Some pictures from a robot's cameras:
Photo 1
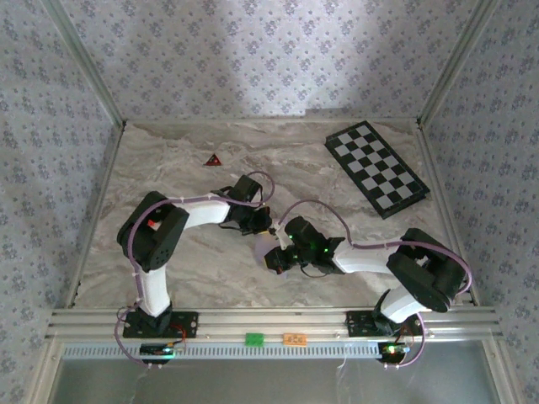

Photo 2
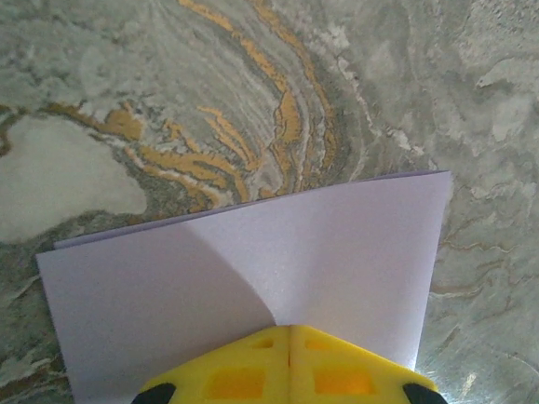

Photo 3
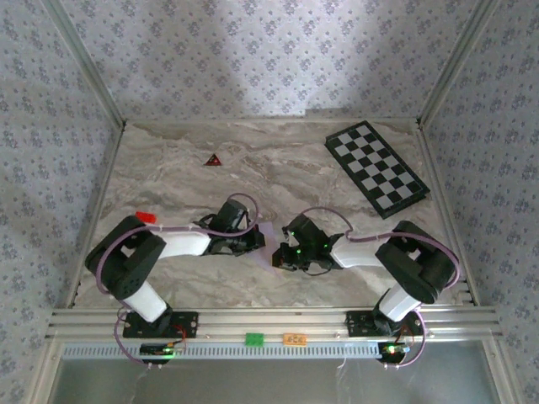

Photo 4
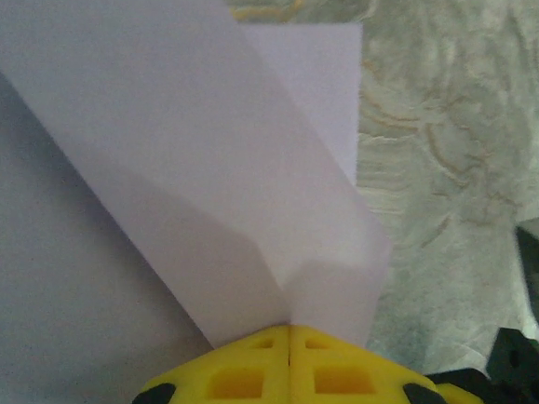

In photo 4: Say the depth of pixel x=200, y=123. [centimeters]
About 7.0 cm.

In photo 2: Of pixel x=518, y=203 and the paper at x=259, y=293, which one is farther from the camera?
It would be pixel x=518, y=203.

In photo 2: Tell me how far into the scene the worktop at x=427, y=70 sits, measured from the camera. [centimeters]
It's about 9.2 cm away.

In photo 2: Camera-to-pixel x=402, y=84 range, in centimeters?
It's 8.9 cm away.

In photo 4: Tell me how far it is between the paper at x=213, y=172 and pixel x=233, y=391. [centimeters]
About 4.4 cm apart.

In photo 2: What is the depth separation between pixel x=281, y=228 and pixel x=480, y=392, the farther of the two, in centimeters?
It's 10.9 cm deeper.

